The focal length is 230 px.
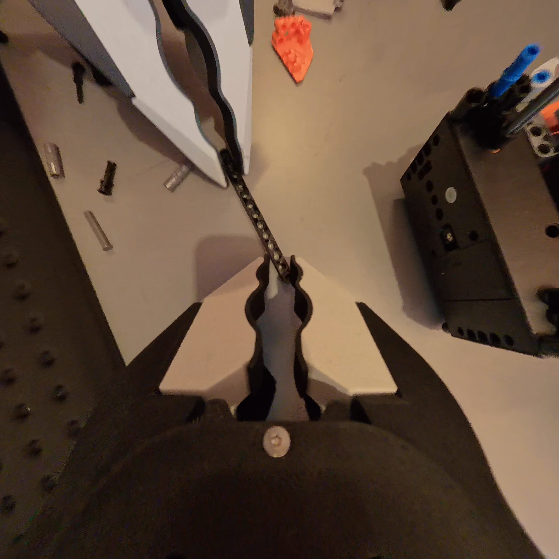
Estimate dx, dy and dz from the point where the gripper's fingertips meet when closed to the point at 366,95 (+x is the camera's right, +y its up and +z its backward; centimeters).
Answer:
(6.4, 12.1, -2.0)

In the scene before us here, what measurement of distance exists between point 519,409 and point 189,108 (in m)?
0.266

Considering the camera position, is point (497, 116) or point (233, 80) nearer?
point (497, 116)

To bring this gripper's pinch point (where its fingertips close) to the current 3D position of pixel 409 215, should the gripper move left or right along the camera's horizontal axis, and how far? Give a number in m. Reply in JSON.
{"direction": "right", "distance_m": 0.090}

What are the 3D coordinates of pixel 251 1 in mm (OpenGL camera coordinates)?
(-13, 129, -109)

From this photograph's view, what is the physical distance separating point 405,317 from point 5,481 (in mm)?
253

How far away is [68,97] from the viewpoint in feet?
0.570

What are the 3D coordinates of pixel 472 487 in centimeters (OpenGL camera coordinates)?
(3.8, -4.1, -4.7)

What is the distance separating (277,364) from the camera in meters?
0.156

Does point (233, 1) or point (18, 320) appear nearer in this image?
point (233, 1)

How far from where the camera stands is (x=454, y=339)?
0.156m

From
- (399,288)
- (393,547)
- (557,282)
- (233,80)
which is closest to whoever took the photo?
(393,547)

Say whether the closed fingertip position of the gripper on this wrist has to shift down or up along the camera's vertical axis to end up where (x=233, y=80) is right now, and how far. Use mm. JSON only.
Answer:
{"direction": "up", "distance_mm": 89}

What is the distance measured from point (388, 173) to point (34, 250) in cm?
23.7

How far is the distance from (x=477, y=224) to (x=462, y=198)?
14mm

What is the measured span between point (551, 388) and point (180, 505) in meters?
0.226

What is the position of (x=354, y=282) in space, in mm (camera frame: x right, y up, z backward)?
(52, -2, -161)

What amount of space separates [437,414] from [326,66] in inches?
8.87

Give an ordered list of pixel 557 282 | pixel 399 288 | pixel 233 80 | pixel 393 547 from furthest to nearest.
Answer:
1. pixel 399 288
2. pixel 233 80
3. pixel 557 282
4. pixel 393 547

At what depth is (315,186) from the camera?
0.548ft

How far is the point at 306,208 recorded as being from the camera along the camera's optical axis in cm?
16.6

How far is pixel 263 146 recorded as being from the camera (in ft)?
0.558

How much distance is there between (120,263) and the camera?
0.533 feet

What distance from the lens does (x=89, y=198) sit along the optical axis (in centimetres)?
16.7

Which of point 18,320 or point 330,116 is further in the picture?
point 330,116

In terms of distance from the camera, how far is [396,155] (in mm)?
168

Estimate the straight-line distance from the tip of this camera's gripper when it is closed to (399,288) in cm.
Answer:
8.4
